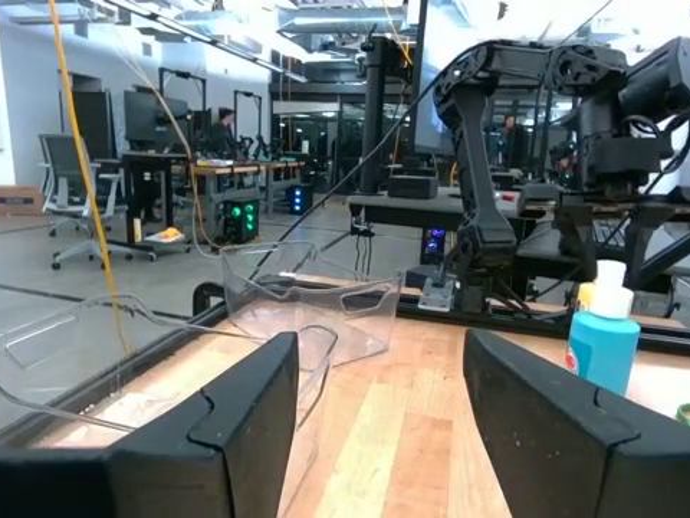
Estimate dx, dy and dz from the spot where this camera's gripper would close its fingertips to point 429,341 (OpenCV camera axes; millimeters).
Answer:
(111, 97, 553)

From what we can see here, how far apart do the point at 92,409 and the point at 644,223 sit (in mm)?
593

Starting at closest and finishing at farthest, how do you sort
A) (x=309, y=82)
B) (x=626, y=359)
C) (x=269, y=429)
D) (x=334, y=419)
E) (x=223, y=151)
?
(x=269, y=429)
(x=626, y=359)
(x=334, y=419)
(x=223, y=151)
(x=309, y=82)

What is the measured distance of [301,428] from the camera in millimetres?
438

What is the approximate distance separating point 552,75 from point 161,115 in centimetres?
402.9

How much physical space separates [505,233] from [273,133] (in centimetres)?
505.5

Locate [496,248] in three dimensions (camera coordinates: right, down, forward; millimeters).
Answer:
(227, -16, 704)

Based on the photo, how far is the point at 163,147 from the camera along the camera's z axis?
4.033 metres

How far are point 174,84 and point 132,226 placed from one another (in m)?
1.953

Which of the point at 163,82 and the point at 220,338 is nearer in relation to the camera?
the point at 220,338

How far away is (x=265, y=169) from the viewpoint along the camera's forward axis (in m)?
5.111

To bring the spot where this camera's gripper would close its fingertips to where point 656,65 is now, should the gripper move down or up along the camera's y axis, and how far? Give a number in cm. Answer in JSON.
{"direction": "up", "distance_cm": 21.0}

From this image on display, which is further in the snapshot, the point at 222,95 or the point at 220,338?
the point at 222,95

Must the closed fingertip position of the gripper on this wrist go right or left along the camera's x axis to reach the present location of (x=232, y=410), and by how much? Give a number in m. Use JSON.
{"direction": "left", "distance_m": 0.024}

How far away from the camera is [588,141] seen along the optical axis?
508mm

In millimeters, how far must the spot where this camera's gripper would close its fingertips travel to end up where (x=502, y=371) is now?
32

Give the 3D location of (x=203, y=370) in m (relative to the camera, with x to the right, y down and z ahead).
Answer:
(-0.168, 0.132, 0.546)

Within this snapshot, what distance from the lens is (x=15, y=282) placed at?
3323 millimetres

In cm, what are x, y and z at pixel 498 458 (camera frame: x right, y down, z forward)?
(2.9, 3.8, 8.9)

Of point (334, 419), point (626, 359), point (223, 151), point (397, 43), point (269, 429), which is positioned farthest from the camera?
point (223, 151)

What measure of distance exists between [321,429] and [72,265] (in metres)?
4.110

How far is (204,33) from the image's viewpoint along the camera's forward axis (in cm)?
520.4

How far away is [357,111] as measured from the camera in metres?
5.368

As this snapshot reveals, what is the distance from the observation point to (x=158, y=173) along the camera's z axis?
4.136m

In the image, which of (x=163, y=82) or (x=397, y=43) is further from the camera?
(x=163, y=82)

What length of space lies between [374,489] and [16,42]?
22.251 ft

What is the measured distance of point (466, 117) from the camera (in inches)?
28.66
